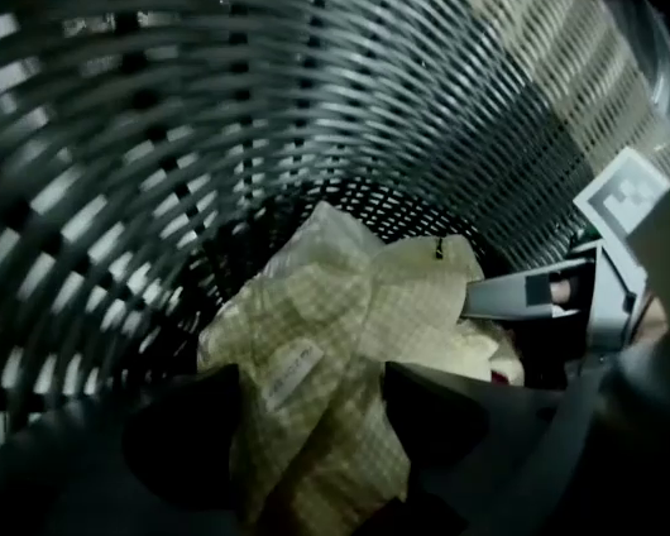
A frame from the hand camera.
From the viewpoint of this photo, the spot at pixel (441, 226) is 199 mm away.
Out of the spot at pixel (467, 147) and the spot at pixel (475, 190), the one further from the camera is the spot at pixel (475, 190).
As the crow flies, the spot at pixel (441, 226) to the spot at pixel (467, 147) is 88 mm.
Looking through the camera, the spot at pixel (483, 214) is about 178 mm away.
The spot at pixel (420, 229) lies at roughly 205 mm from the camera.
